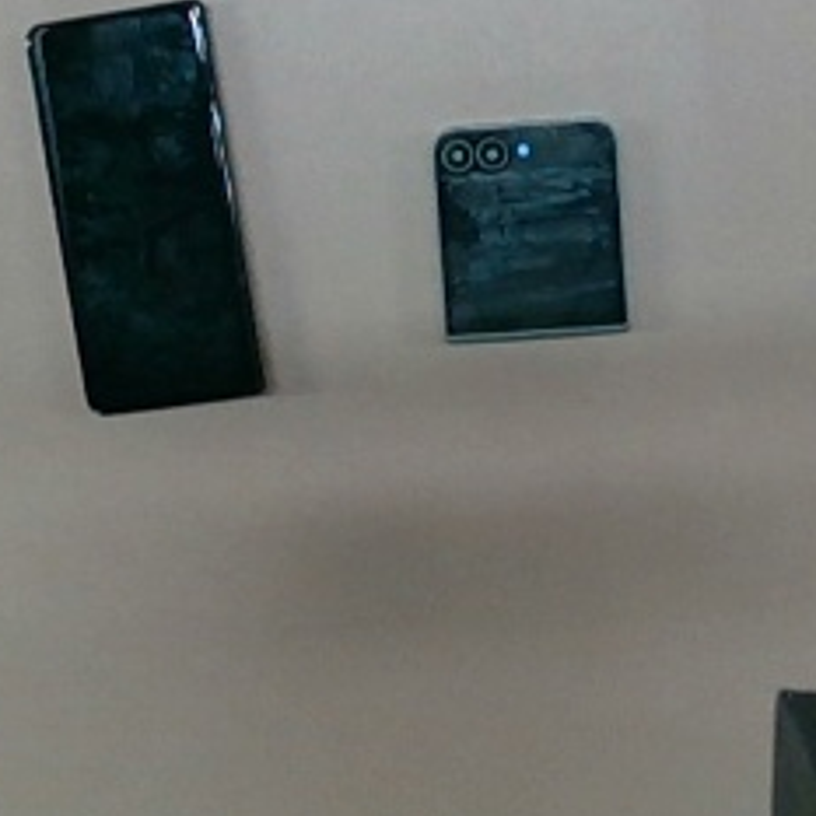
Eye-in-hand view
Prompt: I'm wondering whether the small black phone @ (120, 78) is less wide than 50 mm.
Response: No

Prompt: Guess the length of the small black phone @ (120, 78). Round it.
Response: 16 cm

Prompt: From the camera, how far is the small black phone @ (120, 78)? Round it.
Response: 53 cm

